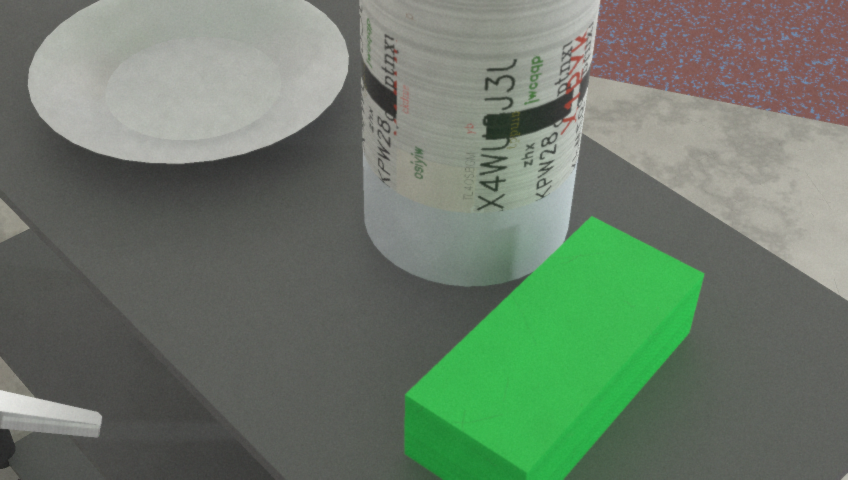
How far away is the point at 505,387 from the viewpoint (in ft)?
1.313

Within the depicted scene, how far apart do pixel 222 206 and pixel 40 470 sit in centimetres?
41.3

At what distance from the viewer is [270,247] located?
19.46 inches

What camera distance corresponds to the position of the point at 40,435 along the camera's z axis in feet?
2.819

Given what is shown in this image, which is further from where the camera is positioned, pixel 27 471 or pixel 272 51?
pixel 27 471

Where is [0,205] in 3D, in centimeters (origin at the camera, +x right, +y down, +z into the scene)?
(-37.3, -3.0, 104.8)

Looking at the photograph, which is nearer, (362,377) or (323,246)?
(362,377)

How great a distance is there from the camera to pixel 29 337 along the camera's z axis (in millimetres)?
691

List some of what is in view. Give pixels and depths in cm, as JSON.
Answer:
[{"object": "block", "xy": [552, 361], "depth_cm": 40.9}]

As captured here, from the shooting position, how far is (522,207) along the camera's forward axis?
0.456 metres

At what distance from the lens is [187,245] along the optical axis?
49.4cm

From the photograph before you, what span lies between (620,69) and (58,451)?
63.31 inches

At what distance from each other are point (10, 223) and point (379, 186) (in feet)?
2.157

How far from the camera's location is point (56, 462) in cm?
84.2

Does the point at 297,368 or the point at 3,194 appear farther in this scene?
the point at 3,194

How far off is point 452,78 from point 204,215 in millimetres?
149

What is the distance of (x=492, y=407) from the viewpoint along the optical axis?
0.394m

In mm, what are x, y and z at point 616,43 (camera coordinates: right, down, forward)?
(374, -382, 2313)
